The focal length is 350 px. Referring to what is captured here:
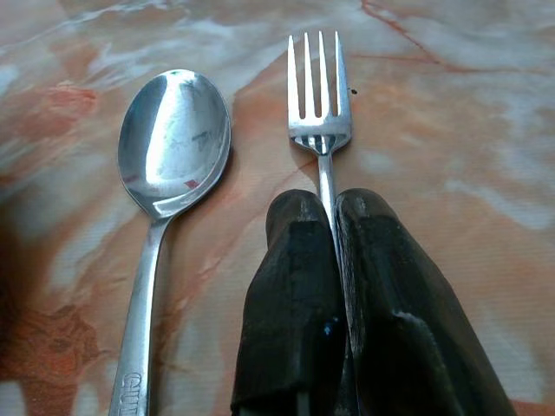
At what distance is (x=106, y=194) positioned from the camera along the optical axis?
12.9cm

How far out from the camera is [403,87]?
152mm

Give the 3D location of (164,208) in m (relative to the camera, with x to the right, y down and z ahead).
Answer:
(-0.036, 0.002, 0.113)

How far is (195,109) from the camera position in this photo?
0.12 m

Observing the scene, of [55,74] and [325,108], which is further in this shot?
[55,74]

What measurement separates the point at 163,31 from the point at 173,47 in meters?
0.02

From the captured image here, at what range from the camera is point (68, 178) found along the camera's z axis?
0.14 metres

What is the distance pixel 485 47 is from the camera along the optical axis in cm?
16.6

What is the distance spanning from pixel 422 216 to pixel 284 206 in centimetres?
5.1

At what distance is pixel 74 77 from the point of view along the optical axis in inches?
7.12

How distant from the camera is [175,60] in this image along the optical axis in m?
0.18

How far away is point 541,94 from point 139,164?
162 mm

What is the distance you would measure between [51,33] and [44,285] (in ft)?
0.59

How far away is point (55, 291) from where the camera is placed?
0.353 ft

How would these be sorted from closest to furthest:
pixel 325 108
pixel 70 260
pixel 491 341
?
1. pixel 491 341
2. pixel 70 260
3. pixel 325 108

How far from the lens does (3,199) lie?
0.437ft

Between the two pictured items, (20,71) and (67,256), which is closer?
(67,256)

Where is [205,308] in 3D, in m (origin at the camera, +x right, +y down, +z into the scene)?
(-0.020, 0.030, 0.099)

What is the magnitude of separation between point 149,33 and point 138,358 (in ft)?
0.61

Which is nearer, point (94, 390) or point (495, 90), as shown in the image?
point (94, 390)

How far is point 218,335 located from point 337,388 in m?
0.04

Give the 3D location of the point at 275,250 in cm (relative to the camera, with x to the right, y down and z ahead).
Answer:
(0.0, 1.1, 7.6)

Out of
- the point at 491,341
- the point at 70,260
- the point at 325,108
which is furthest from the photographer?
the point at 325,108
